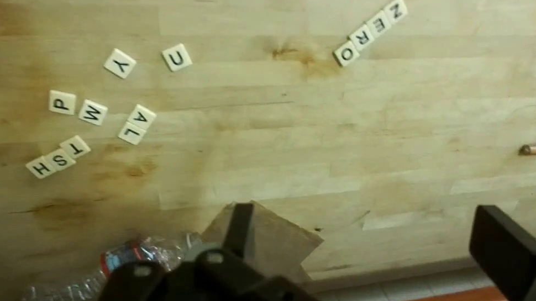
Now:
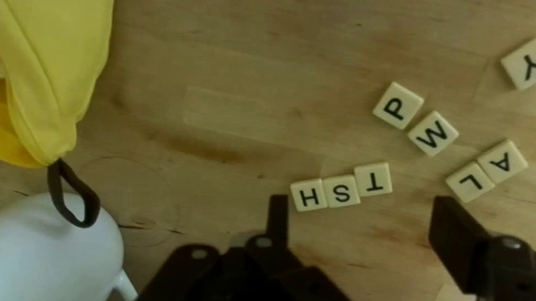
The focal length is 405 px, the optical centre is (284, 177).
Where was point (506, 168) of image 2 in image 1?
[144, 119]
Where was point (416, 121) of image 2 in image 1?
[79, 108]
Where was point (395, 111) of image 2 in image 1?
[62, 106]
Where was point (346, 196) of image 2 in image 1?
[64, 161]
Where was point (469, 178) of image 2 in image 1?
[129, 130]
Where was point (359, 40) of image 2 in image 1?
[15, 72]
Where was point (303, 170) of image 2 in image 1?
[28, 154]
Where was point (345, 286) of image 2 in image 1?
[101, 214]
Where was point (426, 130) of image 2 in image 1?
[86, 111]
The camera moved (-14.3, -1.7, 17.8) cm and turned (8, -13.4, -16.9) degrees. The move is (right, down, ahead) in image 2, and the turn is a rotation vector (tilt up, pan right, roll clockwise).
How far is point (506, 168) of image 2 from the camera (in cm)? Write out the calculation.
In image 1: (144, 119)
Lens distortion: small
Without the rotation = (144, 119) rotated by (-8, 13.4, 16.9) degrees = (257, 154)
Shift in x = 257 - 506 = -249 px
Pixels from centre = 257 - 284 = -27 px
Depth = (focal length · move right - pixels from centre · move ahead) / shift = (405 · (-14.3) - (-27) · 17.8) / (-249) = (-5791.5 - (-480.6)) / (-249) = -5310.9 / (-249) = 21.3 cm
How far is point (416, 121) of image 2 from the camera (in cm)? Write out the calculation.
In image 1: (79, 108)
Lens distortion: small
Without the rotation = (79, 108) rotated by (-8, 13.4, 16.9) degrees = (206, 130)
Shift in x = 206 - 416 = -210 px
Pixels from centre = 206 - 284 = -78 px
Depth = (focal length · move right - pixels from centre · move ahead) / shift = (405 · (-14.3) - (-78) · 17.8) / (-210) = (-5791.5 - (-1388.4)) / (-210) = -4403.1 / (-210) = 21.0 cm
